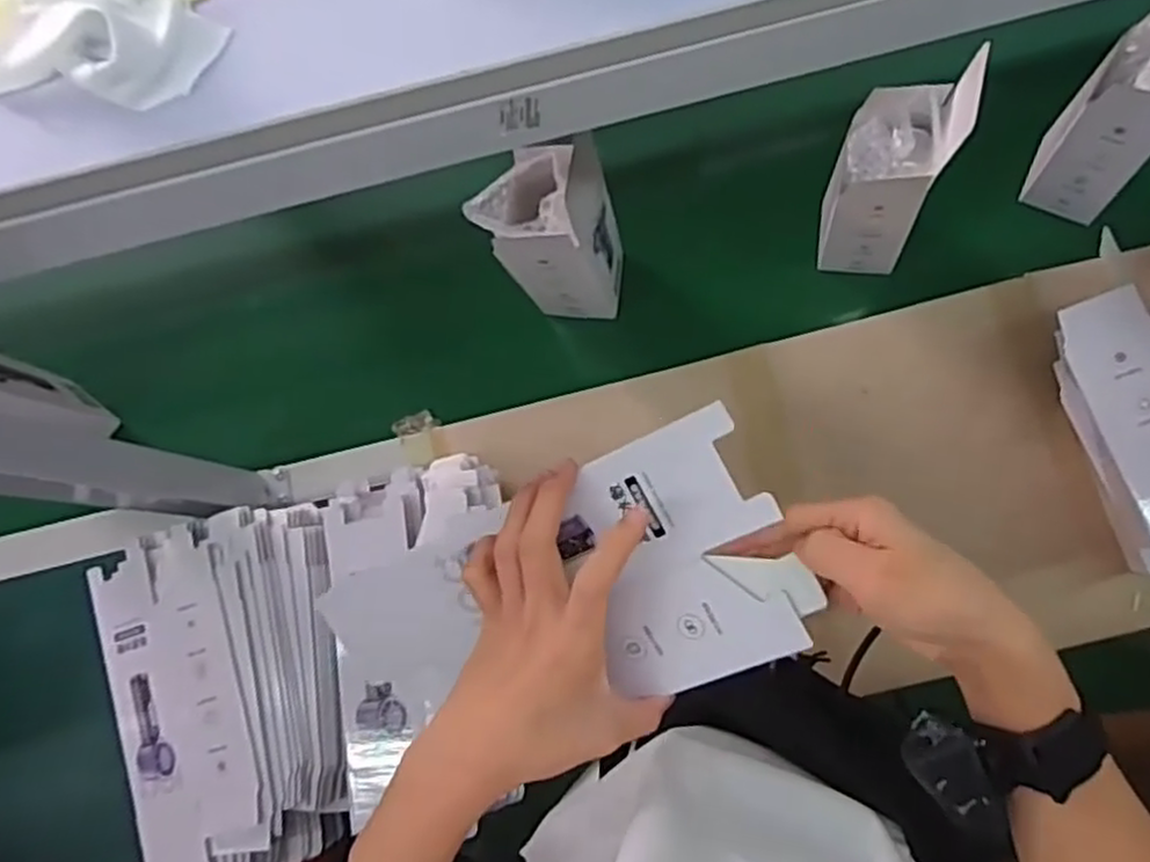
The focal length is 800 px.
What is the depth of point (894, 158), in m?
0.627
